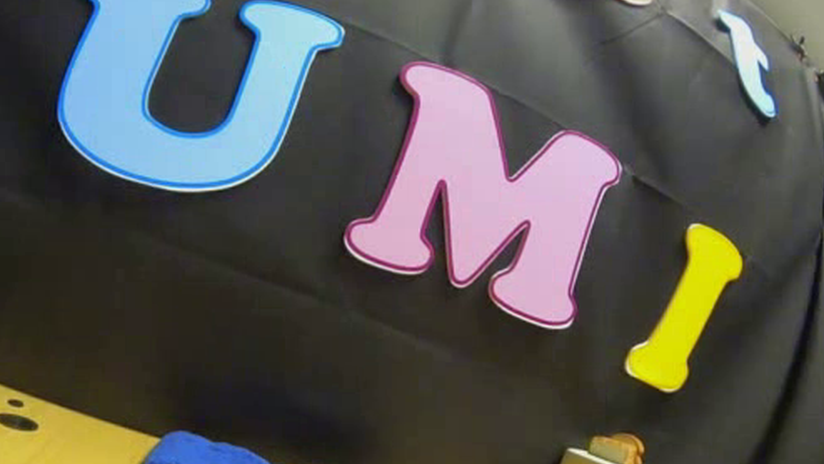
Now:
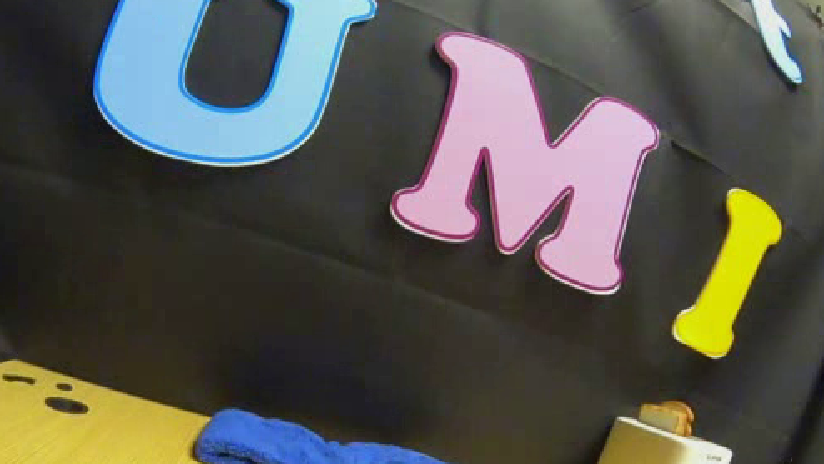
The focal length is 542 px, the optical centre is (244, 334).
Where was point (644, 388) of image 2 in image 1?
[594, 420]
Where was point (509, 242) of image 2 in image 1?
[462, 275]
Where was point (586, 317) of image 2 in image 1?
[537, 351]
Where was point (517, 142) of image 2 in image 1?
[476, 175]
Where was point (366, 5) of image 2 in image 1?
[333, 33]
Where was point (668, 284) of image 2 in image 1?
[622, 319]
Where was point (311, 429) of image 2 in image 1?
[258, 454]
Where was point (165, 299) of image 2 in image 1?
[117, 320]
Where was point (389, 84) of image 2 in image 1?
[351, 113]
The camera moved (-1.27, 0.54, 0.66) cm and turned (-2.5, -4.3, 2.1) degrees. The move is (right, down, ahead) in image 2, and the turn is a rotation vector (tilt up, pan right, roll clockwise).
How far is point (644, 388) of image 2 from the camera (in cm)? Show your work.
Same point in image 1: (594, 420)
Lens distortion: too large to triangulate
Depth by eye ≈ 70.6 cm
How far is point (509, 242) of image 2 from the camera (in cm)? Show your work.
Same point in image 1: (462, 275)
Lens distortion: too large to triangulate
Depth by eye ≈ 68.7 cm
